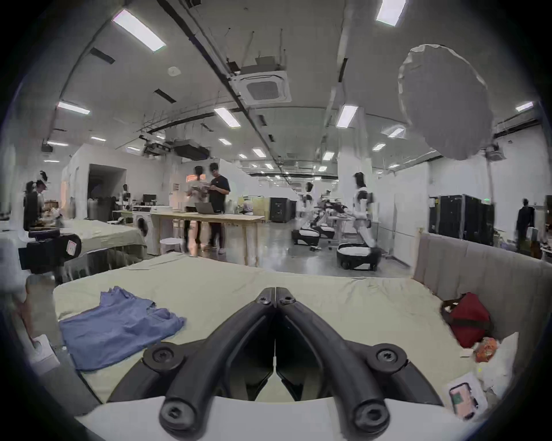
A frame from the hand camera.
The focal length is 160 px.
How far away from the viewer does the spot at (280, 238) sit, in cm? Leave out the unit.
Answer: 476.7
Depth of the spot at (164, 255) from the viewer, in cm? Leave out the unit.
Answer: 115.8
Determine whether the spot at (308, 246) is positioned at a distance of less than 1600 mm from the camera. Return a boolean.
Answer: false
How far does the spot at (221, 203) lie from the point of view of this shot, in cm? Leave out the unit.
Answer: 279.1
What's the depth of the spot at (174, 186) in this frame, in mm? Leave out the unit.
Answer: 6779
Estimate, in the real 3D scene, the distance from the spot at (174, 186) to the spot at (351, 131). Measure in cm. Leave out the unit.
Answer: 814.4
